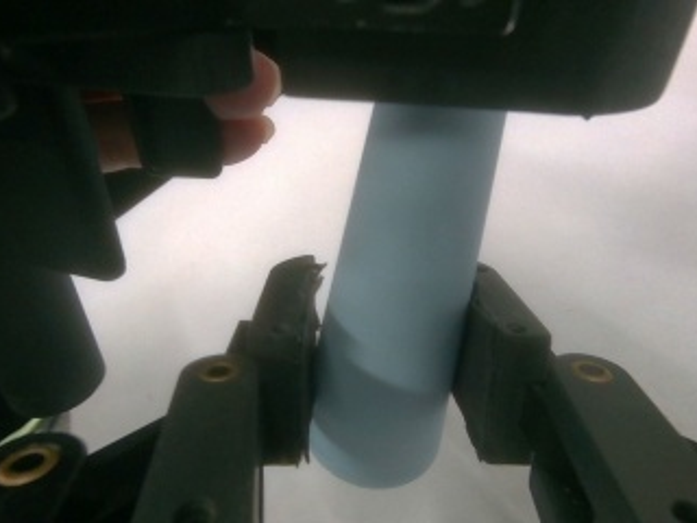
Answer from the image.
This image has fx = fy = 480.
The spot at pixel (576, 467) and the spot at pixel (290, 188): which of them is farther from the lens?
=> The spot at pixel (290, 188).
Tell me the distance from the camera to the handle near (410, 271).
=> 9.7 cm.
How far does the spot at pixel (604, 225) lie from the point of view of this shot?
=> 16.1 cm.
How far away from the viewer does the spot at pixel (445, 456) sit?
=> 13.3 cm.
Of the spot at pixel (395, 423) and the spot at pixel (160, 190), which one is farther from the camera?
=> The spot at pixel (160, 190).
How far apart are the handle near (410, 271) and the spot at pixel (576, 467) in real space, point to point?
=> 4.5 cm.
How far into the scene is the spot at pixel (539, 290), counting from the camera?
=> 15.5 cm.
